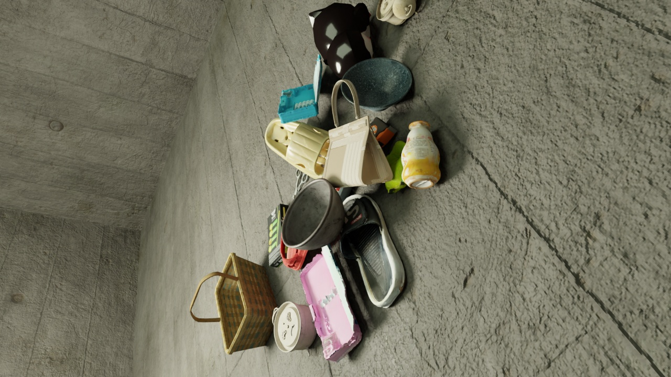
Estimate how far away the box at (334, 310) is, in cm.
94.0
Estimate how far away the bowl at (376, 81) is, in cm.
94.1
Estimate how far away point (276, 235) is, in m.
1.256
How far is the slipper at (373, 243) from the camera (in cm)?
88.9
